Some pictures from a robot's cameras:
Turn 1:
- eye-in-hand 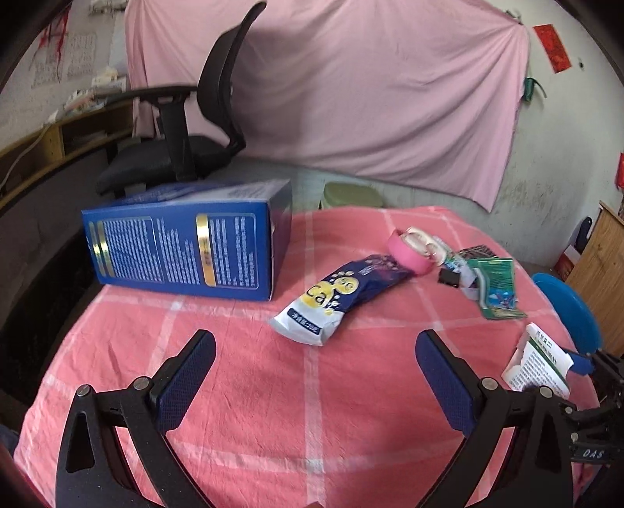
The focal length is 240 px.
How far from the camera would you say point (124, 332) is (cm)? 13.5 cm
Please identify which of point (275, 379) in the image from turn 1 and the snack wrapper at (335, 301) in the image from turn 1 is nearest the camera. point (275, 379) in the image from turn 1
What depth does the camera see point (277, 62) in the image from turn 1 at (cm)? 68.3 cm
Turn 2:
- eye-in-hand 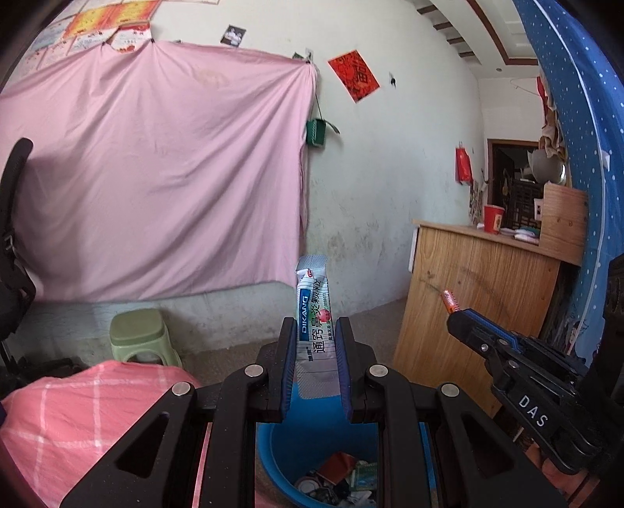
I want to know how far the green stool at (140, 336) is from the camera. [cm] 64.0 cm
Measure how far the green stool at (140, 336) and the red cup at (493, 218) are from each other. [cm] 118.5 cm
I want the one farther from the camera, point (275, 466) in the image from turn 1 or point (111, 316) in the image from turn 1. point (111, 316) in the image from turn 1
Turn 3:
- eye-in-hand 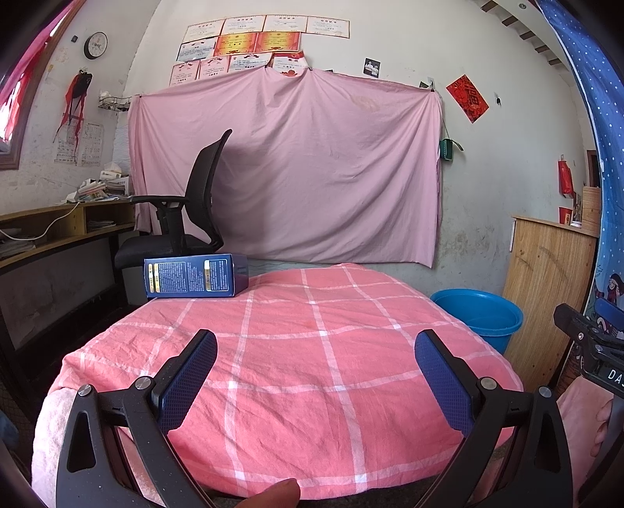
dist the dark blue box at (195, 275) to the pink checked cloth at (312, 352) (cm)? 25.0 cm
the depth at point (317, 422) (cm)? 16.7 cm
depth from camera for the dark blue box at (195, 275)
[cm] 38.6 cm
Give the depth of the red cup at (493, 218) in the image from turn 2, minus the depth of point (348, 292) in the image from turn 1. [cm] 37.8 cm
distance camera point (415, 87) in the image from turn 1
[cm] 72.0 cm
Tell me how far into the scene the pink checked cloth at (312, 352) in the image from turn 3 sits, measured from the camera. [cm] 26.9 cm
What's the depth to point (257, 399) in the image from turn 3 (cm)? 18.5 cm
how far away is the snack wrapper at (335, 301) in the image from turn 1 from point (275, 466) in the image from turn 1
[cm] 11.3 cm
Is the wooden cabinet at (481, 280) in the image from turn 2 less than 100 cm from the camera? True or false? true
